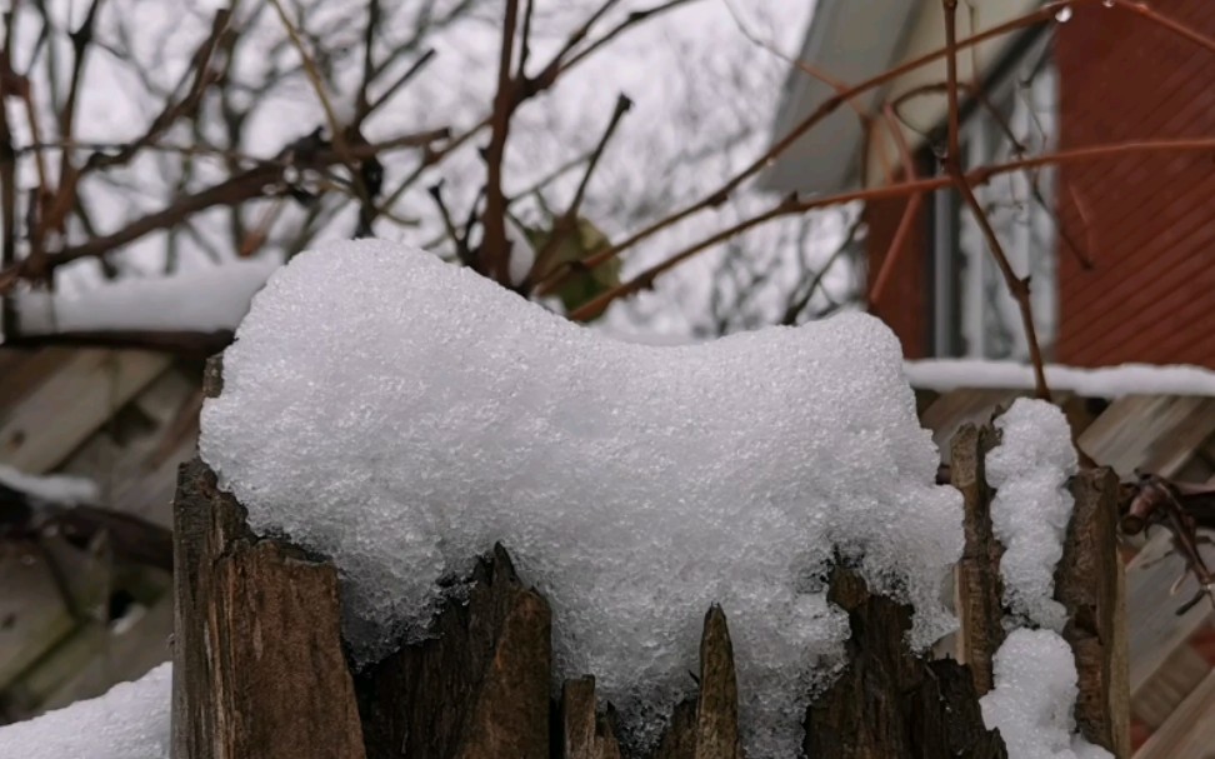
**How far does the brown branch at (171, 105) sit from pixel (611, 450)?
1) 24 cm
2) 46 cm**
2

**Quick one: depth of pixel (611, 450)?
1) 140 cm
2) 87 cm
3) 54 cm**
3

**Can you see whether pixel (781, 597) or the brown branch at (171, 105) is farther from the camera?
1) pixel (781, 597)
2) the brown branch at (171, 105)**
2

